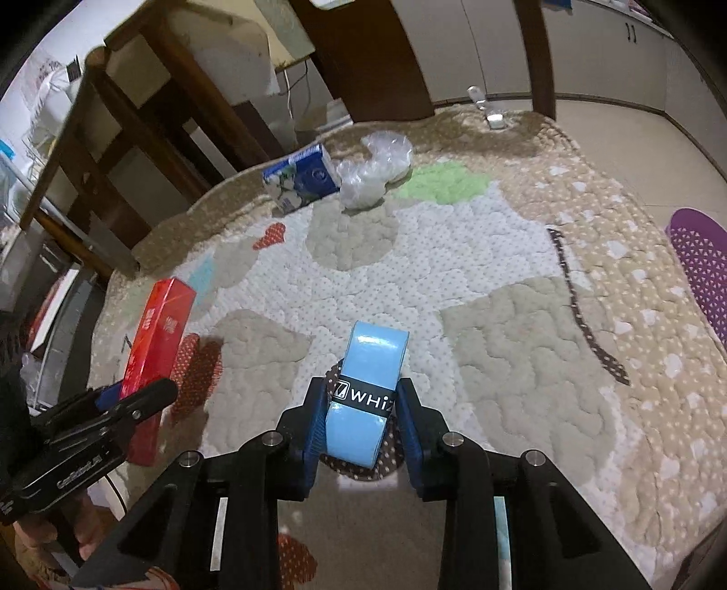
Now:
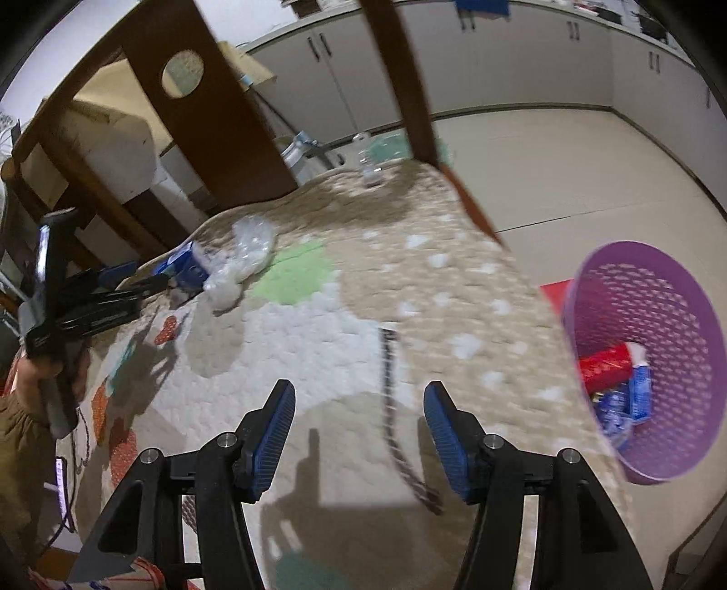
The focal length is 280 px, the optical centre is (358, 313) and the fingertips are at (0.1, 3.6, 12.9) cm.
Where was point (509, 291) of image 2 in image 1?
[635, 216]
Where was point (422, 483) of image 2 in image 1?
[609, 356]
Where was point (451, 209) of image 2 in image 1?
[577, 154]
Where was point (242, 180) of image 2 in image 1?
[381, 97]
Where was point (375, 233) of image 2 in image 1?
[516, 162]
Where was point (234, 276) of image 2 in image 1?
[380, 176]
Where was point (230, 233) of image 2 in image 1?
[356, 147]
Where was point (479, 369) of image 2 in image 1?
[629, 266]
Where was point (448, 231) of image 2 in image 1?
[581, 168]
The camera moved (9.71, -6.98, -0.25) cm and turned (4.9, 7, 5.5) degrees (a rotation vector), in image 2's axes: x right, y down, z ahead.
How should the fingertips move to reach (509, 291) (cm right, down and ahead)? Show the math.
Same point in image 1: (635, 216)
Lens distortion: too large to triangulate
Depth ≈ 16.0 cm
Right of the camera ≈ 9.7 cm
Down from the camera ≈ -1.4 cm
From the fingertips = (right, down, depth) − fingertips = (9.7, -1.4, 16.0) − (0.1, 3.6, 12.9) = (9.6, -5.0, 3.1) cm
Would closing now pinch that exact spot? no
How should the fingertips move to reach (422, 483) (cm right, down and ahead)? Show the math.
Same point in image 1: (609, 356)
Lens distortion: too large to triangulate
Depth ≈ 12.7 cm
Right of the camera ≈ 3.5 cm
Down from the camera ≈ 9.2 cm
From the fingertips = (right, down, depth) − fingertips = (3.5, 9.2, 12.7) − (0.1, 3.6, 12.9) = (3.4, 5.6, -0.2) cm
Would closing now pinch that exact spot? no
